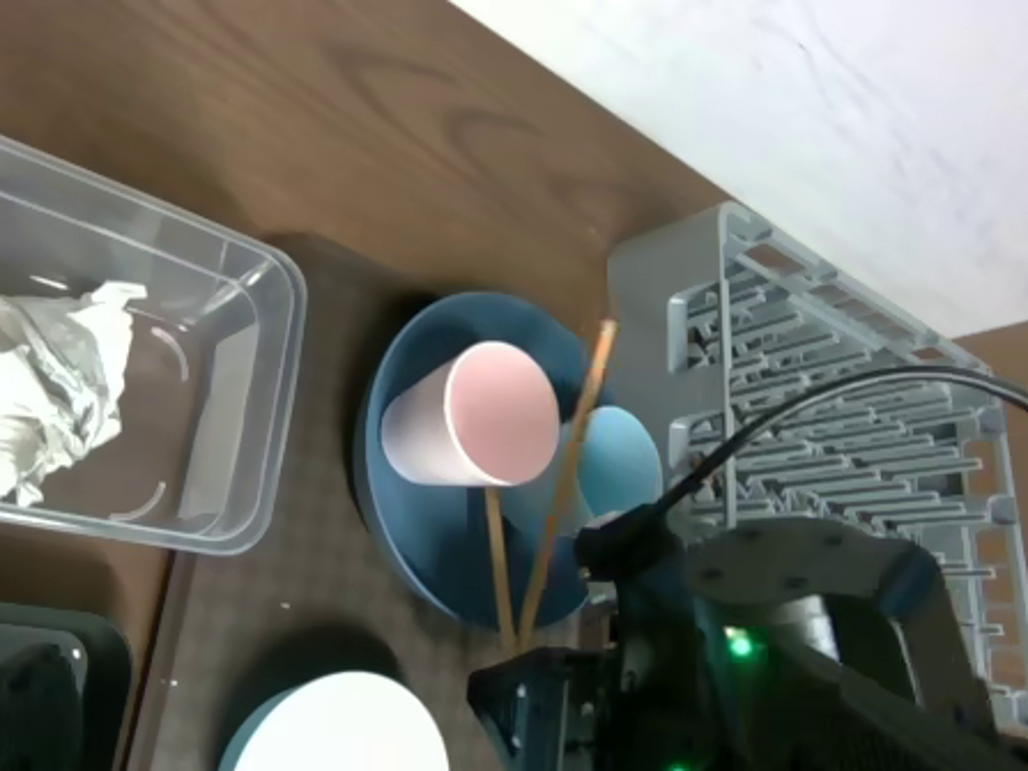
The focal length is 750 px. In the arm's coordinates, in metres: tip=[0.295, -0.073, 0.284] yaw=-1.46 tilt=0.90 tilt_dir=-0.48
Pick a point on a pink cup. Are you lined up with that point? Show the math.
Pink cup: pixel (470, 426)
Where the gripper would land if it went straight down: (20, 623)
Offset right in the image: about 0.180 m
Offset up in the image: about 0.098 m
Image right, in the arm's axes = (cos(yaw), sin(yaw)) = (cos(-1.46), sin(-1.46)) = (0.111, -0.994)
Image up, in the arm's axes = (-sin(yaw), cos(yaw)) = (0.994, 0.111)
Move = offset right * image right + offset up * image up = 0.180 * (0.111, -0.994) + 0.098 * (0.994, 0.111) = (0.117, -0.168) m
Target = tip + move = (0.295, -0.073) + (0.117, -0.168) = (0.412, -0.241) m
Distance to move = sqrt(0.117^2 + (-0.168)^2) = 0.205 m
Lined up (within 0.02 m)? 0.205 >= 0.02, so no
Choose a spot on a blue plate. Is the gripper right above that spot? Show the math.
Blue plate: pixel (424, 518)
Where the gripper would land if it went straight down: (20, 623)
Offset right in the image: about 0.214 m
Offset up in the image: about 0.062 m
Image right, in the arm's axes = (cos(yaw), sin(yaw)) = (cos(-1.46), sin(-1.46)) = (0.111, -0.994)
Image up, in the arm's axes = (-sin(yaw), cos(yaw)) = (0.994, 0.111)
Move = offset right * image right + offset up * image up = 0.214 * (0.111, -0.994) + 0.062 * (0.994, 0.111) = (0.085, -0.206) m
Target = tip + move = (0.295, -0.073) + (0.085, -0.206) = (0.380, -0.279) m
Distance to move = sqrt(0.085^2 + (-0.206)^2) = 0.223 m
Lined up (within 0.02 m)? 0.223 >= 0.02, so no
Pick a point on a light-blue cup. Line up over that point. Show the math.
Light-blue cup: pixel (617, 475)
Where the gripper would land if it went straight down: (20, 623)
Offset right in the image: about 0.305 m
Offset up in the image: about 0.089 m
Image right, in the arm's axes = (cos(yaw), sin(yaw)) = (cos(-1.46), sin(-1.46)) = (0.111, -0.994)
Image up, in the arm's axes = (-sin(yaw), cos(yaw)) = (0.994, 0.111)
Move = offset right * image right + offset up * image up = 0.305 * (0.111, -0.994) + 0.089 * (0.994, 0.111) = (0.122, -0.293) m
Target = tip + move = (0.295, -0.073) + (0.122, -0.293) = (0.417, -0.366) m
Distance to move = sqrt(0.122^2 + (-0.293)^2) = 0.317 m
Lined up before the move (within 0.02 m)? 0.317 >= 0.02, so no
